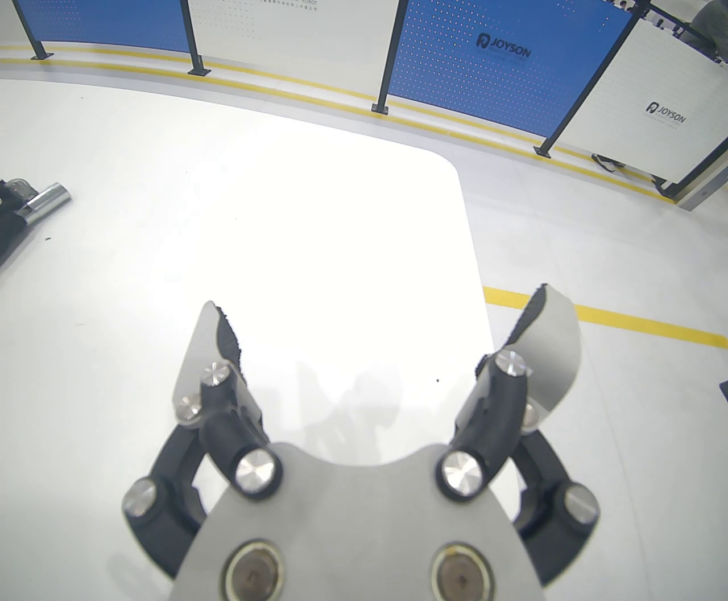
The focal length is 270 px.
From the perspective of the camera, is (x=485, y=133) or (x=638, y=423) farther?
(x=485, y=133)

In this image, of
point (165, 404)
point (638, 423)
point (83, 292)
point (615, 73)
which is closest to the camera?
point (165, 404)

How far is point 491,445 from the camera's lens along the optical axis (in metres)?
0.062

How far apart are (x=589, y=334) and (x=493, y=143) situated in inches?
68.16

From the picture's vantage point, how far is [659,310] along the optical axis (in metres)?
1.522

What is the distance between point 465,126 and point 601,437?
2.376 meters

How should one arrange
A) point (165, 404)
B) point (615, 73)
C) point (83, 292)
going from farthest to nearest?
point (615, 73), point (83, 292), point (165, 404)

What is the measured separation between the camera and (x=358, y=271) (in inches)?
10.64

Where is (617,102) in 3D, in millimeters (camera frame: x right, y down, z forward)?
(1902, -1386, 1868)

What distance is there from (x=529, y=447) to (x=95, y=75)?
3209mm

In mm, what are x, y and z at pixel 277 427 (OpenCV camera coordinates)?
(-58, 95, 183)

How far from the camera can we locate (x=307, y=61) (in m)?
2.029

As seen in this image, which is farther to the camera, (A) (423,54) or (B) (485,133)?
(B) (485,133)

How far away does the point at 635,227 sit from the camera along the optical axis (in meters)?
1.951

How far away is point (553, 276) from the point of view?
60.12 inches

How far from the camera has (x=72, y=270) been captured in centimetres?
21.7

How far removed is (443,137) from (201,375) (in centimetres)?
253.3

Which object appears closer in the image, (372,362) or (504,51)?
(372,362)

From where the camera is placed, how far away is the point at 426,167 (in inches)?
15.35

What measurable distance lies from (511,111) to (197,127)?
2.555 m

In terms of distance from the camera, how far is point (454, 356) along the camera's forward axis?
0.780ft

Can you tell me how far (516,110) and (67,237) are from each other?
2.755m

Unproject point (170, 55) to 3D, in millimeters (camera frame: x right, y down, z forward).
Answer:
(-1601, -1935, 2101)
